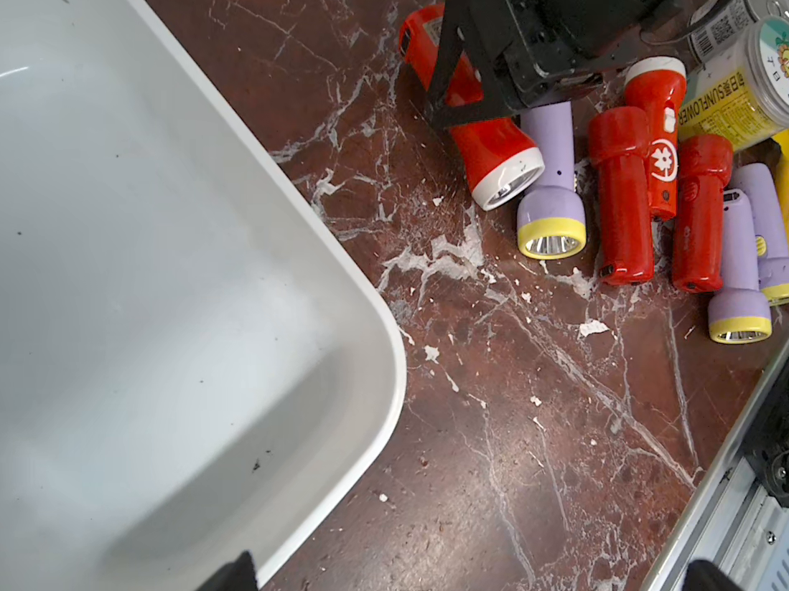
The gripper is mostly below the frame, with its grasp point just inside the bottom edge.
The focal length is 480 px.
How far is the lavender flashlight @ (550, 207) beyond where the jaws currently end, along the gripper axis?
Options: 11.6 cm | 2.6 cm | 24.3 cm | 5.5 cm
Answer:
24.3 cm
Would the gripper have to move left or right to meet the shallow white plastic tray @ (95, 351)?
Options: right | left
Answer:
left
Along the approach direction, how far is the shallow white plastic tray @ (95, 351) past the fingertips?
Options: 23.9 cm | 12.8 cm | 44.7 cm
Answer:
12.8 cm
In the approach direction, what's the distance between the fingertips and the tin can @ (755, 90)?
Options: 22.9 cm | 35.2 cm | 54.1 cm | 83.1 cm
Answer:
35.2 cm
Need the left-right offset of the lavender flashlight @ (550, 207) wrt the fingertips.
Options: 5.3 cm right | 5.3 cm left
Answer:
5.3 cm right
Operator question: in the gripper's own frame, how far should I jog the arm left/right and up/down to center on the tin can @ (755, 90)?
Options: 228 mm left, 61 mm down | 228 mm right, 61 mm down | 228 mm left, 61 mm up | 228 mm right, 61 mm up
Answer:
228 mm right, 61 mm up
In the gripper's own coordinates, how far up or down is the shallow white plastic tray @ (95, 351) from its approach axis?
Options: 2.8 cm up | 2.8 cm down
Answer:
2.8 cm down
